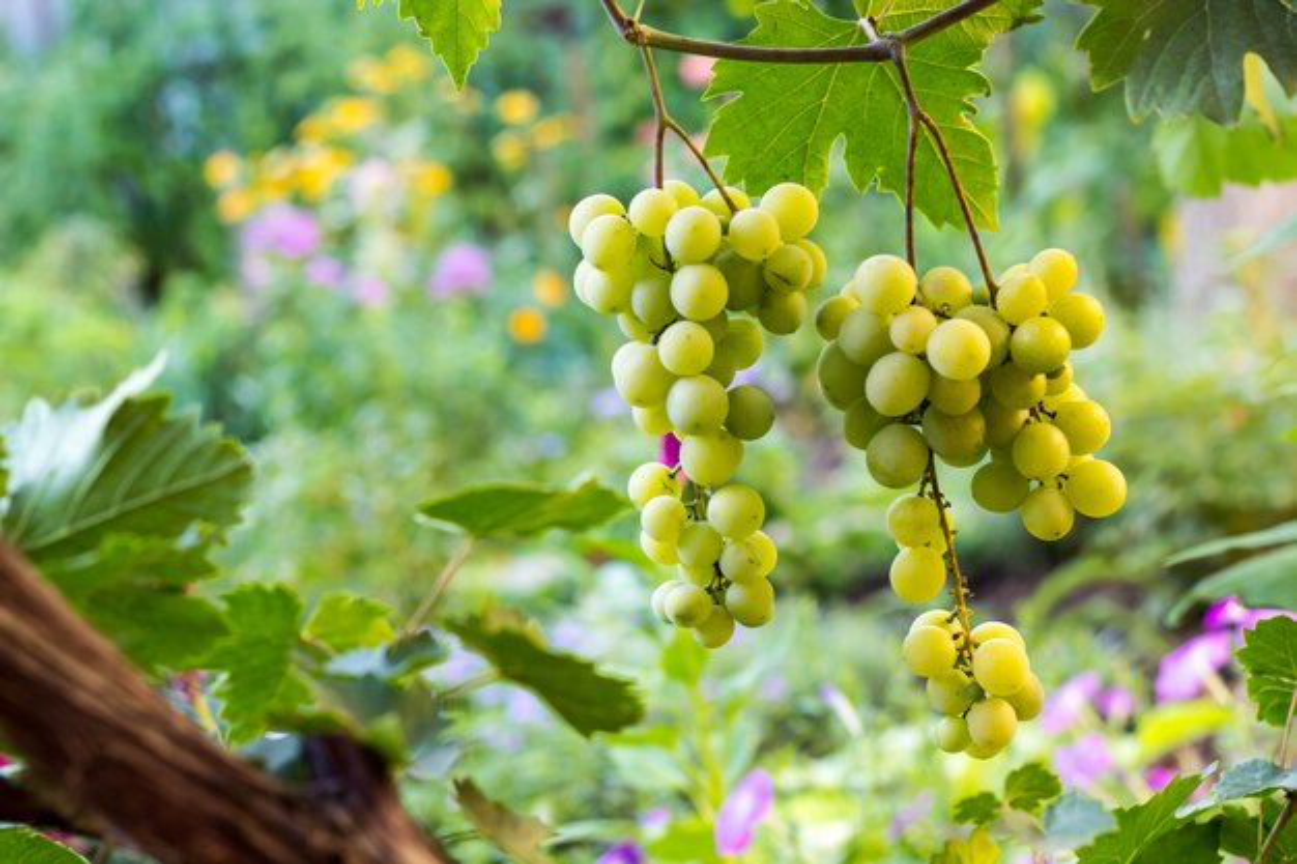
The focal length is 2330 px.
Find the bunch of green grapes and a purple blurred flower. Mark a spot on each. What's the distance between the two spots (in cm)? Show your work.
Bunch of green grapes: pixel (693, 367), depth ≈ 71.8 cm
Purple blurred flower: pixel (744, 813), depth ≈ 120.1 cm
Offset in the image plane ≈ 21.9 cm
Depth offset = 120.1 − 71.8 = 48.3 cm
Distance = √(offset in the image plane² + depth offset²) = √(21.9² + 48.3²) = 53.0 cm
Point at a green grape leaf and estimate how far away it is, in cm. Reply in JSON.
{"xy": [525, 508], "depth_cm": 88.9}
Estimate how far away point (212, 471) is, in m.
0.95
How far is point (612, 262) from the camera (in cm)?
73.1
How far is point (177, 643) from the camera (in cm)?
88.8
